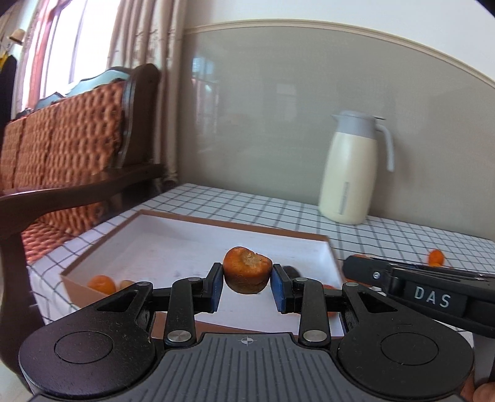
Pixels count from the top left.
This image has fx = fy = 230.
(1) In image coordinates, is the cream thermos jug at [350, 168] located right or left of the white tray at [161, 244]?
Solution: right
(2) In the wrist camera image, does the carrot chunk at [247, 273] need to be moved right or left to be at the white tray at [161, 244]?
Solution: left
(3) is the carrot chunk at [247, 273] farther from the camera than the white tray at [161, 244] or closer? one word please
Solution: closer
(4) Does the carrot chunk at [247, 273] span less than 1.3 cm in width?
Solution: no
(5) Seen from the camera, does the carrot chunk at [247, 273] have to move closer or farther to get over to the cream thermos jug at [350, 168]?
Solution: farther
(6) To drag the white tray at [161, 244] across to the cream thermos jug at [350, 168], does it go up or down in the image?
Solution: up
